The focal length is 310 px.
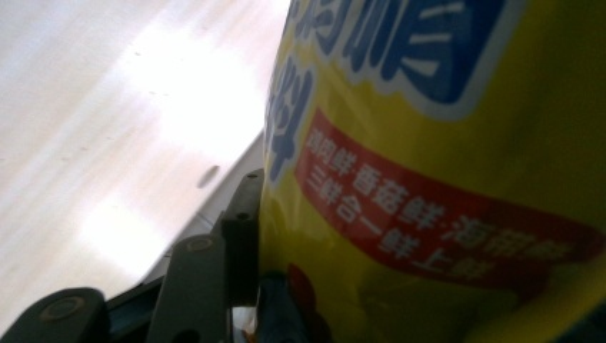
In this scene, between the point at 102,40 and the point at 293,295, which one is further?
the point at 102,40

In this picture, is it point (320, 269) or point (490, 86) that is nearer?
point (490, 86)

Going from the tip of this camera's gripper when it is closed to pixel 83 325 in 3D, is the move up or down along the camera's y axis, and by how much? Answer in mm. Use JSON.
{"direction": "down", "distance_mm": 21}

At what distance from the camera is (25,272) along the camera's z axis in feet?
0.915

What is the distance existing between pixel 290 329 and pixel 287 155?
37 mm

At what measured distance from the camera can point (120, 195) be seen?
338 millimetres

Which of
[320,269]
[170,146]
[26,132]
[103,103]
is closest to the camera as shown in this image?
[320,269]

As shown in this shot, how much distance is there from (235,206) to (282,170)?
0.094ft

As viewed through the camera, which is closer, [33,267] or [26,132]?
[26,132]

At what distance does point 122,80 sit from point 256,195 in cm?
18.9

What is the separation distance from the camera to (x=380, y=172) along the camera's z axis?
0.052 m

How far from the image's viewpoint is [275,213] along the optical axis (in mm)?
75

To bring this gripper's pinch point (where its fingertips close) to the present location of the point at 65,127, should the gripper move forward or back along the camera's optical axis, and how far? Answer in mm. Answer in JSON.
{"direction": "forward", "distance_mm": 96}

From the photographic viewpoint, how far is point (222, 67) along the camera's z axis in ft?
1.118

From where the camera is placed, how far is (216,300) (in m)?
0.061

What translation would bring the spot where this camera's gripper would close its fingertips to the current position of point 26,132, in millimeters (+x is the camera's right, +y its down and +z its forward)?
(-174, -30, 73)

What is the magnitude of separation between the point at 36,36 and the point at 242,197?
5.80 inches

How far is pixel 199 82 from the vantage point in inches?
12.60

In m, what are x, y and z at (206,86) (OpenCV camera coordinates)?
(-0.105, -0.093, 0.338)

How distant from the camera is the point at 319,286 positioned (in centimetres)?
6.5

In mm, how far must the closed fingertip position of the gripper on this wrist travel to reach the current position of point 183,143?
315

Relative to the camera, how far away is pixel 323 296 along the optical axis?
6.5cm

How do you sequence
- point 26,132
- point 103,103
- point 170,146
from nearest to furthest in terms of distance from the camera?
point 26,132 < point 103,103 < point 170,146

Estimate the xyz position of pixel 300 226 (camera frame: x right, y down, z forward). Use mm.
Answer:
(0, 12, 67)

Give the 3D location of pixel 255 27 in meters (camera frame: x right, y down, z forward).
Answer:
(-0.053, -0.159, 0.344)

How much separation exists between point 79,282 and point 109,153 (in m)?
0.227

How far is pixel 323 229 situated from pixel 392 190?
0.017 metres
